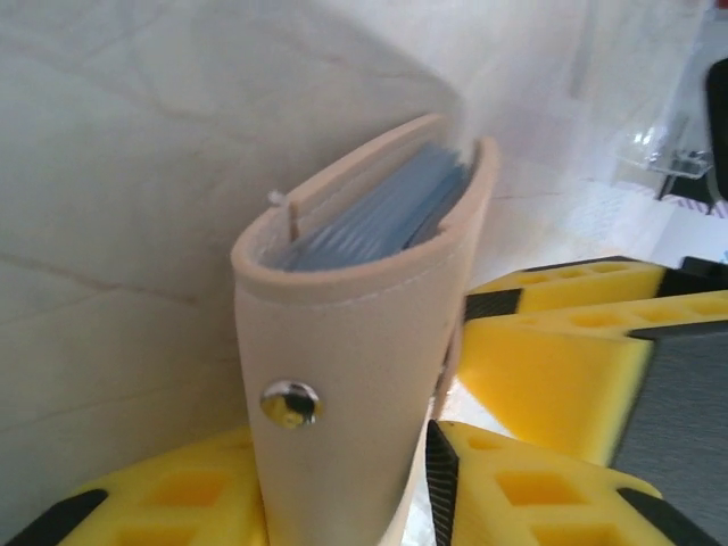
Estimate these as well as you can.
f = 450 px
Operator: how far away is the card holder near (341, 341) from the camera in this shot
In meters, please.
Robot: 0.048 meters.
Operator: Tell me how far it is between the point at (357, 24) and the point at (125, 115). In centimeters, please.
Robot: 4.0 centimeters.
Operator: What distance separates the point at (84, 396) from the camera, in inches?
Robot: 2.5 inches.
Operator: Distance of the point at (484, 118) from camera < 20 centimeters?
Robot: Yes.
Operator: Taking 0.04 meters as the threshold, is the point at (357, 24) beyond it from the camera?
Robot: Yes.
